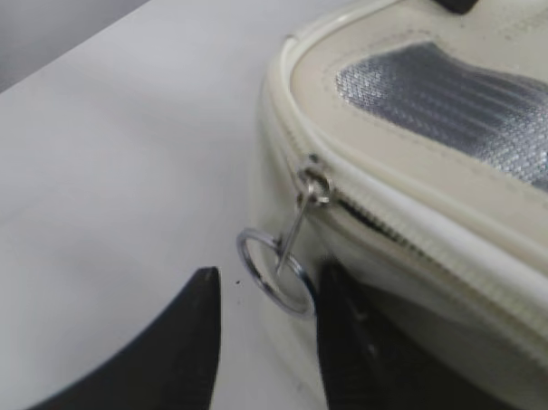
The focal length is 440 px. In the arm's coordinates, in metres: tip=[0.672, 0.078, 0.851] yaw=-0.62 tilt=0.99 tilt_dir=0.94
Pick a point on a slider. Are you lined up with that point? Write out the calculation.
Slider: pixel (312, 189)
Where the gripper would land if lowered straight down: (260, 386)
Offset right in the image: about 0.010 m
Offset up in the image: about 0.017 m
Image right, in the arm's axes = (cos(yaw), sin(yaw)) = (cos(-0.62), sin(-0.62)) = (0.814, -0.581)
Image up, in the arm's axes = (-sin(yaw), cos(yaw)) = (0.581, 0.814)
Move = offset right * image right + offset up * image up = 0.010 * (0.814, -0.581) + 0.017 * (0.581, 0.814) = (0.018, 0.008) m
New position = tip + move = (0.672, 0.078) + (0.018, 0.008) = (0.690, 0.086) m
Length of the move = sqrt(0.018^2 + 0.008^2) = 0.01970 m
Lined up (within 0.02 m)? 0.01970 < 0.02, so yes
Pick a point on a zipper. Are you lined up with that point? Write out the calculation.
Zipper: pixel (403, 225)
Where the gripper would land if lowered straight down: (260, 386)
Offset right in the image: about 0.026 m
Offset up in the image: about 0.004 m
Image right, in the arm's axes = (cos(yaw), sin(yaw)) = (cos(-0.62), sin(-0.62)) = (0.814, -0.581)
Image up, in the arm's axes = (-sin(yaw), cos(yaw)) = (0.581, 0.814)
Move = offset right * image right + offset up * image up = 0.026 * (0.814, -0.581) + 0.004 * (0.581, 0.814) = (0.023, -0.012) m
New position = tip + move = (0.672, 0.078) + (0.023, -0.012) = (0.695, 0.066) m
Length of the move = sqrt(0.023^2 + (-0.012)^2) = 0.026 m
Lined up (within 0.02 m)? 0.026 >= 0.02, so no
